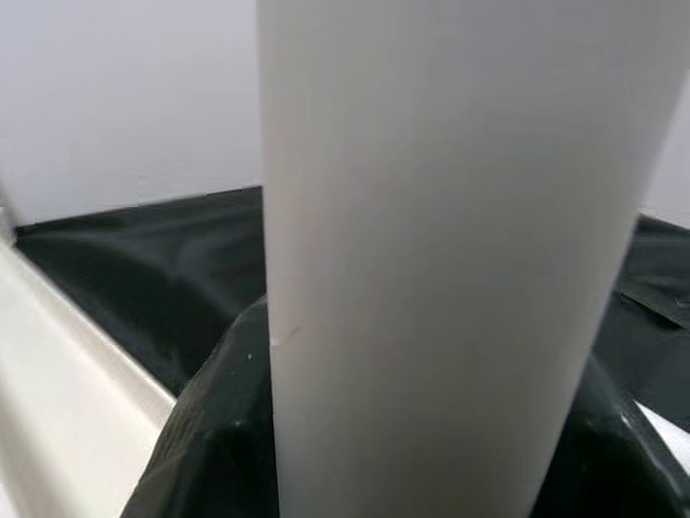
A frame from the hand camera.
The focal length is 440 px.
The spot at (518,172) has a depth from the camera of 4.9cm.
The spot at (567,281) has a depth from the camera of 5.5cm.
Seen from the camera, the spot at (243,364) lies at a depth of 6.0cm.
